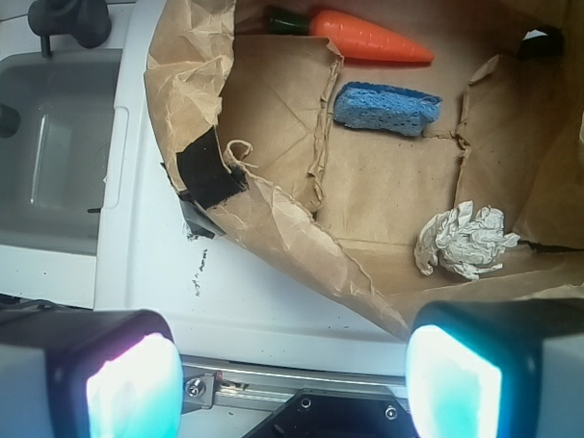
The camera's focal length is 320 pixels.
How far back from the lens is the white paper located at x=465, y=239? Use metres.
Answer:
0.182 m
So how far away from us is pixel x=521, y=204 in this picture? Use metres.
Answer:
0.234 m
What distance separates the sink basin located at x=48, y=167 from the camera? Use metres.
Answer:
0.304 m
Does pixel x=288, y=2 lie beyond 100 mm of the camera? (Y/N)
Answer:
Y
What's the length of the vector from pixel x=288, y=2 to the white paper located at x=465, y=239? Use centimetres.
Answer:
20.6 cm
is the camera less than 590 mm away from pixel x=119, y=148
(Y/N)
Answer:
Y
